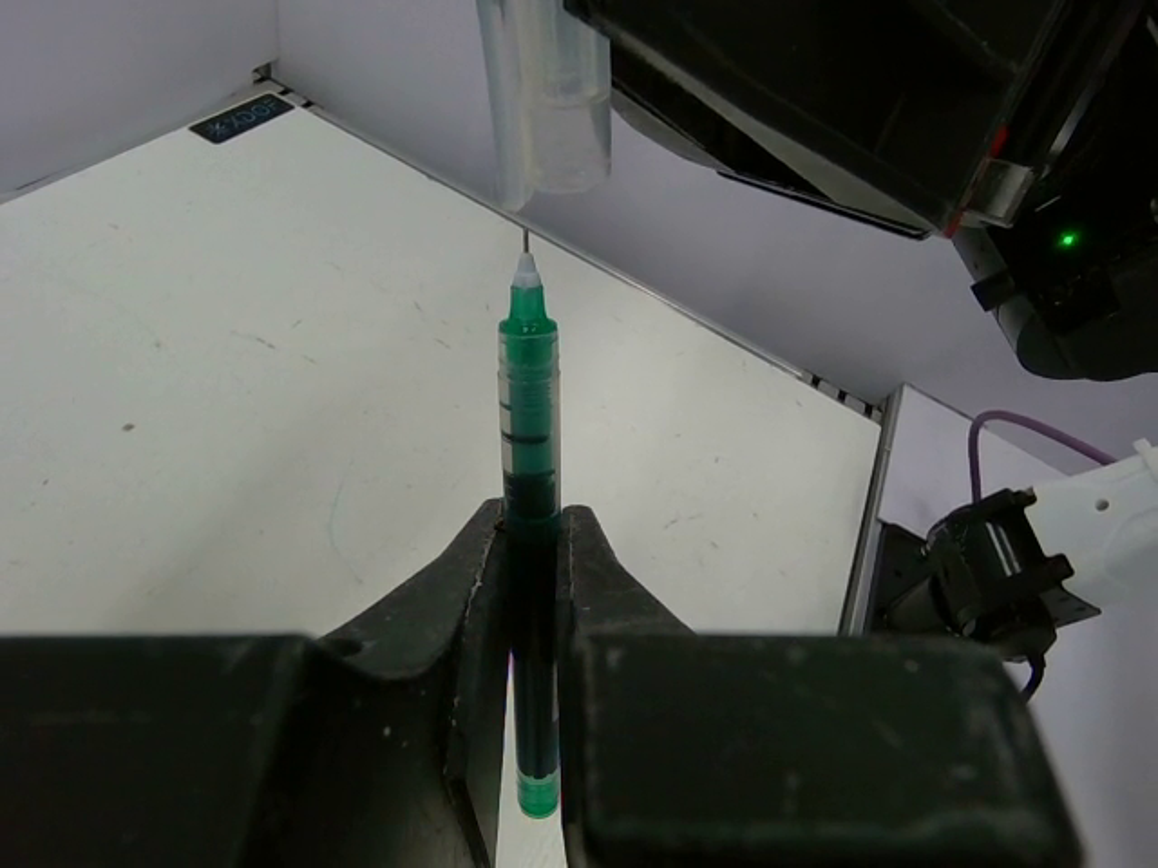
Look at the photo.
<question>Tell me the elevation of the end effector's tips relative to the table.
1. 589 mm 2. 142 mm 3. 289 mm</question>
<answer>3</answer>
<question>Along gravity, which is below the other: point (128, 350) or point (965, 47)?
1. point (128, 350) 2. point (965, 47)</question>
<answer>1</answer>
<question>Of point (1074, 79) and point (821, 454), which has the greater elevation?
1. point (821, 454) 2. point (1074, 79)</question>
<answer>2</answer>
